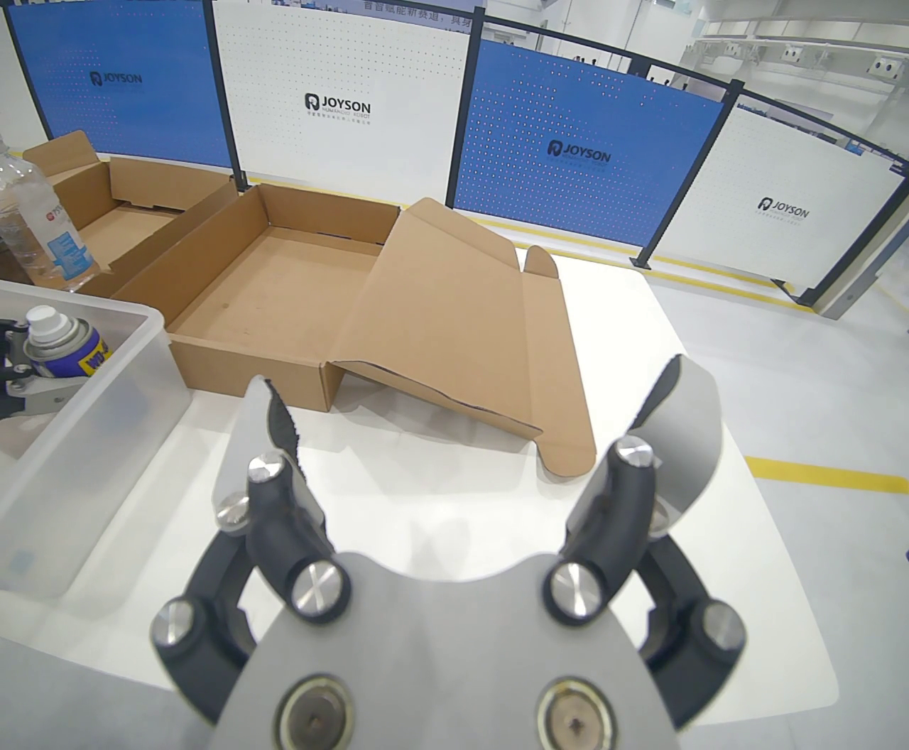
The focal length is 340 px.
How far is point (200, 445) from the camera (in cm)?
27.9
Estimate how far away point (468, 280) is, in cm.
44.5
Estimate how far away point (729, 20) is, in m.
2.049
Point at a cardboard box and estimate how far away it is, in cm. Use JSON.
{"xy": [295, 287], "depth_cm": 43.1}
